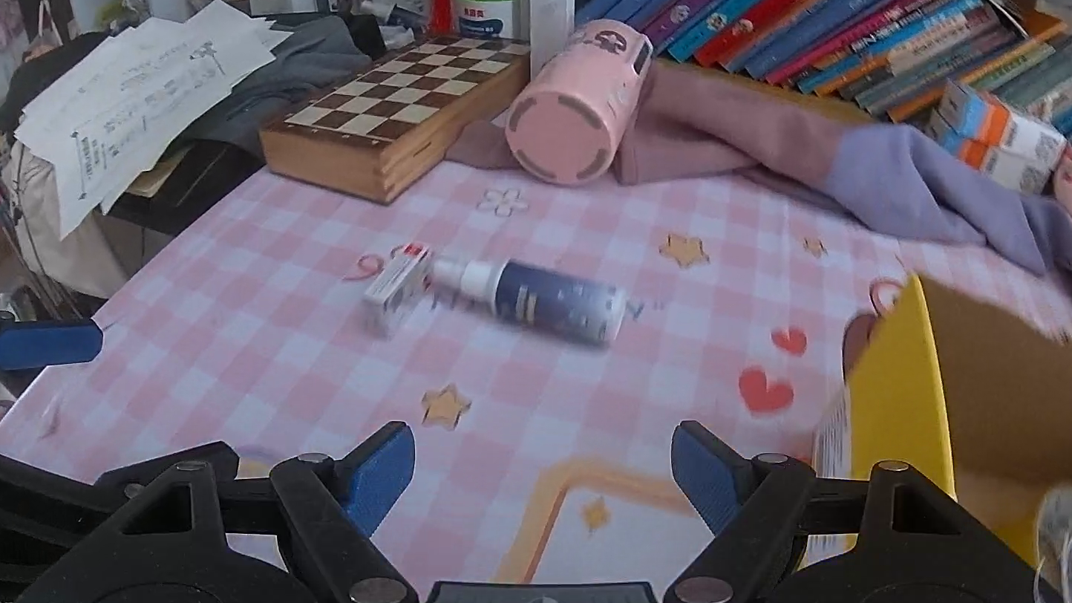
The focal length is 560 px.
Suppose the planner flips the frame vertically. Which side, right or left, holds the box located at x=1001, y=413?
right
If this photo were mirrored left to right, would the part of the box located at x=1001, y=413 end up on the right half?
no
